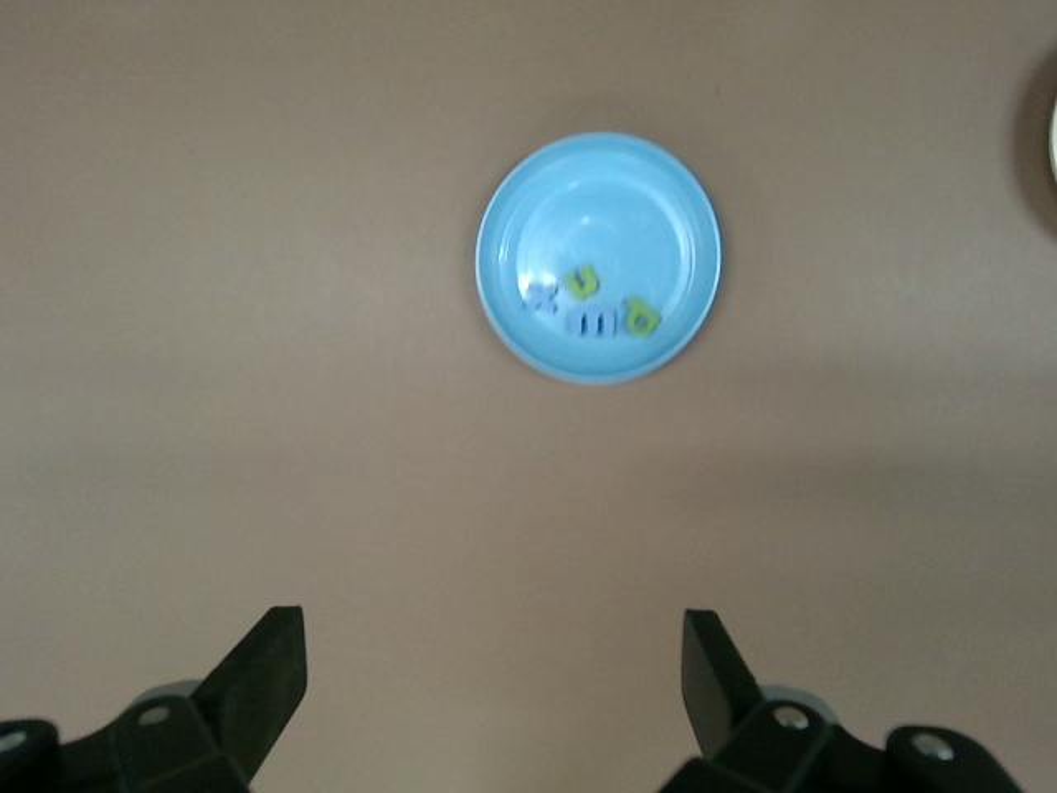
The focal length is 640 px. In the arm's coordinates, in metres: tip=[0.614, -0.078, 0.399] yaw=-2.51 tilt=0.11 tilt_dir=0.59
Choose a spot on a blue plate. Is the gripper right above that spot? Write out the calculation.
Blue plate: pixel (598, 208)
Going straight down, the gripper lands at: (571, 434)
Gap right in the picture ≈ 0.027 m
Gap up in the picture ≈ 0.192 m
Picture right, in the arm's axes = (cos(yaw), sin(yaw)) = (cos(-2.51), sin(-2.51)) = (-0.807, -0.590)
Picture up, in the arm's axes = (-sin(yaw), cos(yaw)) = (0.590, -0.807)
Move = gap right × picture right + gap up × picture up = 0.027 × (-0.807, -0.590) + 0.192 × (0.590, -0.807) = (0.091, -0.171) m
New position = tip + move = (0.614, -0.078) + (0.091, -0.171) = (0.705, -0.249) m
Length of the move = √(0.091² + (-0.171)²) = 0.194 m
Lined up (within 0.02 m)? 0.194 ≥ 0.02, so no
